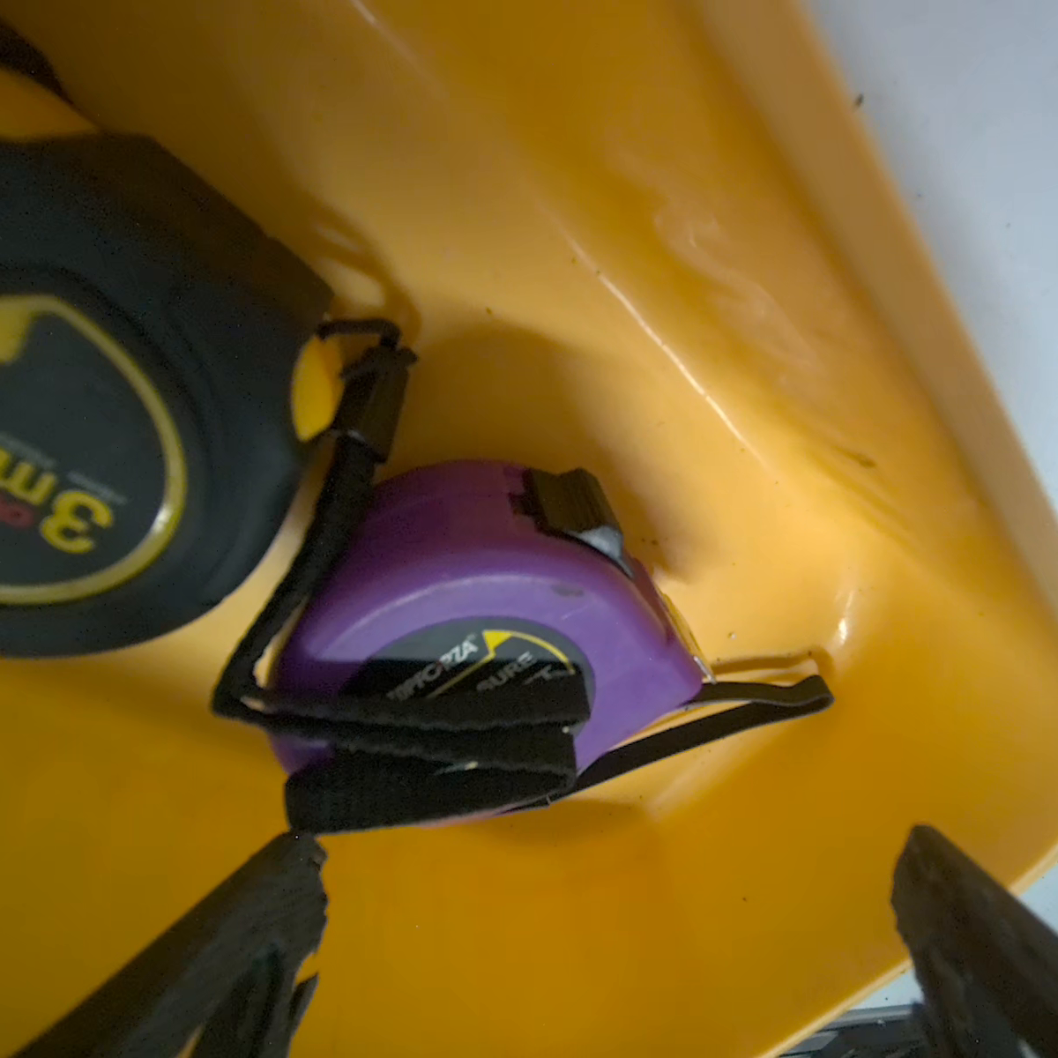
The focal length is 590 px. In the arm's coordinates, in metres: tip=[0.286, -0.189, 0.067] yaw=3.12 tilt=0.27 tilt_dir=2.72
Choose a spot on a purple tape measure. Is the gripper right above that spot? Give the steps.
Purple tape measure: pixel (487, 648)
Where the gripper would land: (582, 742)
Gap right in the image: about -0.015 m
Gap up in the image: about 0.025 m
Image right, in the arm's axes = (cos(yaw), sin(yaw)) = (cos(3.12), sin(3.12)) = (-1.000, 0.022)
Image up, in the arm's axes = (-sin(yaw), cos(yaw)) = (-0.022, -1.000)
Move = gap right * image right + gap up * image up = -0.015 * (-1.000, 0.022) + 0.025 * (-0.022, -1.000) = (0.014, -0.025) m
New position = tip + move = (0.286, -0.189) + (0.014, -0.025) = (0.300, -0.214) m
Length of the move = sqrt(0.014^2 + (-0.025)^2) = 0.029 m
Lined up (within 0.02 m)? 0.029 >= 0.02, so no
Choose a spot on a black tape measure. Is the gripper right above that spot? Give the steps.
Black tape measure: pixel (46, 324)
Where the gripper would land: (582, 742)
Gap right in the image: about -0.054 m
Gap up in the image: about 0.077 m
Image right, in the arm's axes = (cos(yaw), sin(yaw)) = (cos(3.12), sin(3.12)) = (-1.000, 0.022)
Image up, in the arm's axes = (-sin(yaw), cos(yaw)) = (-0.022, -1.000)
Move = gap right * image right + gap up * image up = -0.054 * (-1.000, 0.022) + 0.077 * (-0.022, -1.000) = (0.052, -0.078) m
New position = tip + move = (0.286, -0.189) + (0.052, -0.078) = (0.338, -0.267) m
Length of the move = sqrt(0.052^2 + (-0.078)^2) = 0.094 m
Lined up (within 0.02 m)? 0.094 >= 0.02, so no
